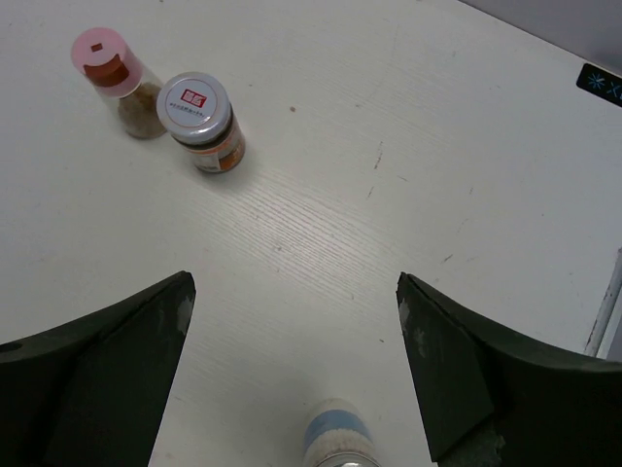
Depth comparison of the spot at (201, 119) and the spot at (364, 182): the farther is the spot at (364, 182).
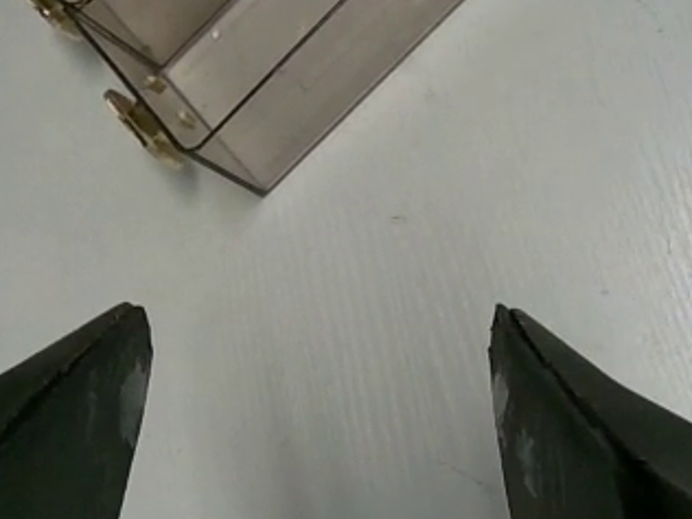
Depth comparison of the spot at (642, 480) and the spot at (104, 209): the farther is the spot at (104, 209).
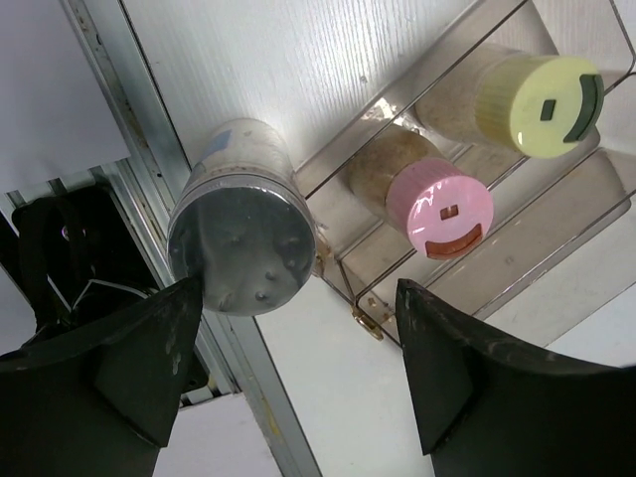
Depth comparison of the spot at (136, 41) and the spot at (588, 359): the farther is the spot at (588, 359).
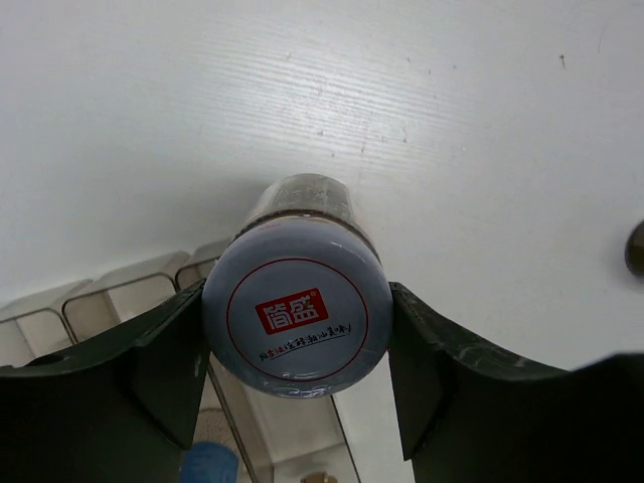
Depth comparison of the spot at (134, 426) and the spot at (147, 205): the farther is the spot at (147, 205).
